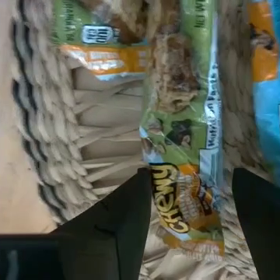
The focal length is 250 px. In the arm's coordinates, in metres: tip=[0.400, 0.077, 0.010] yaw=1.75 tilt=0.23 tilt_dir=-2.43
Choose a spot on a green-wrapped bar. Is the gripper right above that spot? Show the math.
Green-wrapped bar: at (183, 148)
Spot straight below the gripper: (197, 181)
Offset right in the image ≈ -0.005 m
Offset up in the image ≈ 0.017 m
Image right, in the arm's axes = (cos(yaw), sin(yaw)) = (cos(1.75), sin(1.75)) = (-0.178, 0.984)
Image up, in the arm's axes = (-sin(yaw), cos(yaw)) = (-0.984, -0.178)
Move = offset right × image right + offset up × image up = -0.005 × (-0.178, 0.984) + 0.017 × (-0.984, -0.178) = (-0.016, -0.008) m
Target = tip + move = (0.400, 0.077) + (-0.016, -0.008) = (0.384, 0.069) m
Distance to move = √((-0.016)² + (-0.008)²) = 0.018 m
Lined up (within 0.02 m)? 0.018 < 0.02, so yes
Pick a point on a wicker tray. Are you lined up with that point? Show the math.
Wicker tray: at (54, 148)
Spot straight below the gripper: (197, 181)
Offset right in the image ≈ -0.070 m
Offset up in the image ≈ 0.011 m
Image right, in the arm's axes = (cos(yaw), sin(yaw)) = (cos(1.75), sin(1.75)) = (-0.178, 0.984)
Image up, in the arm's axes = (-sin(yaw), cos(yaw)) = (-0.984, -0.178)
Move = offset right × image right + offset up × image up = -0.070 × (-0.178, 0.984) + 0.011 × (-0.984, -0.178) = (0.002, -0.071) m
Target = tip + move = (0.400, 0.077) + (0.002, -0.071) = (0.402, 0.006) m
Distance to move = √(0.002² + (-0.071)²) = 0.071 m
Lined up (within 0.02 m)? 0.071 ≥ 0.02, so no
